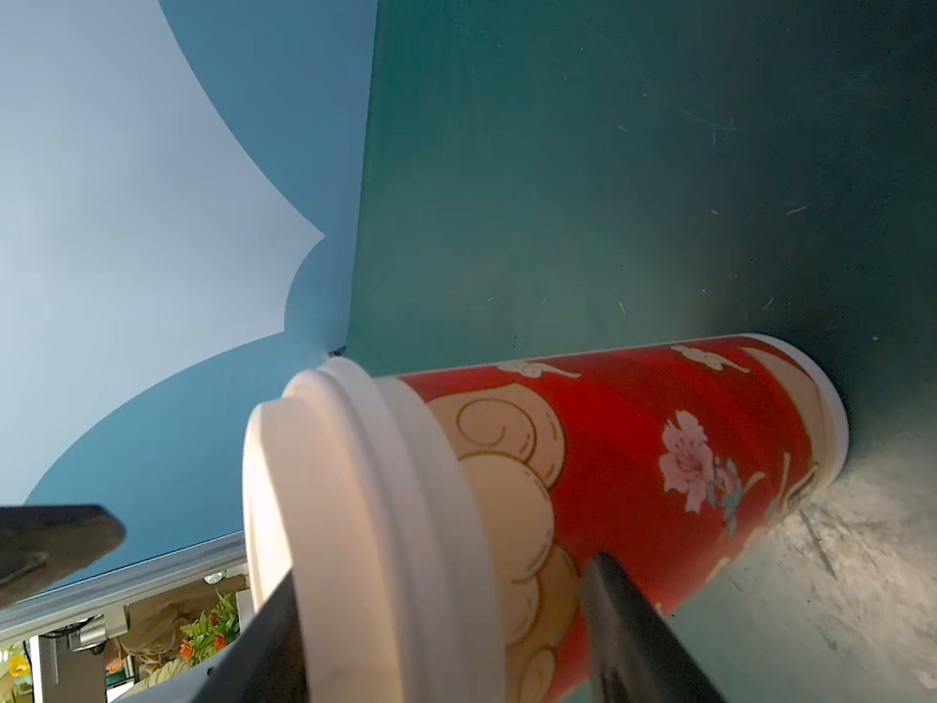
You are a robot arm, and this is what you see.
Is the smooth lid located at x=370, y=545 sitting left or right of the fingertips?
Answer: left
